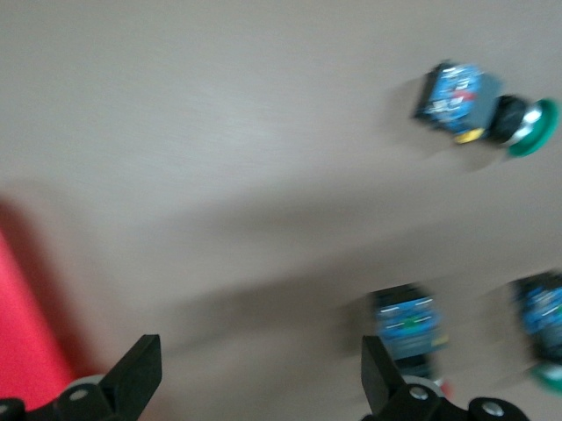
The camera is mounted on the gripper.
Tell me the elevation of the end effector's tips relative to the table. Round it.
0.07 m
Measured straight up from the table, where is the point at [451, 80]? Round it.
0.03 m
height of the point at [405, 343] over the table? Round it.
0.03 m
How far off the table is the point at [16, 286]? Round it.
0.03 m
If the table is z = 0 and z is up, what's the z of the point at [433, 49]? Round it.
0.00 m
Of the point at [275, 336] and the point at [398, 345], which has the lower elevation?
the point at [275, 336]
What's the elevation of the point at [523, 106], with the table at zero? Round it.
0.03 m
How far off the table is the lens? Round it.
0.23 m
